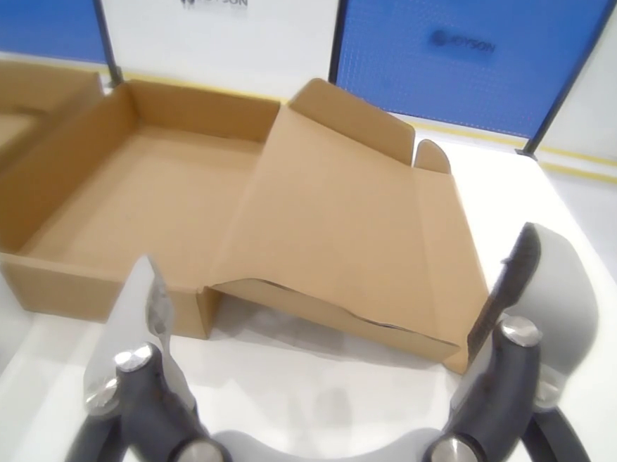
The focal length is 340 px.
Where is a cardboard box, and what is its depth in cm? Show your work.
Position in the image: (308, 209)
Opposite edges: (1, 173), (470, 236)
Size in pixels = √((470 - 1)² + (236 - 173)²) = 473 px
Real size ≈ 49.3 cm
Distance = focal length · real size / size in pixels = 340 · 49.3 / 473 = 35.4 cm
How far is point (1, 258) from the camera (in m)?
0.231
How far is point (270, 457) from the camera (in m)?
0.061
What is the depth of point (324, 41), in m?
2.065
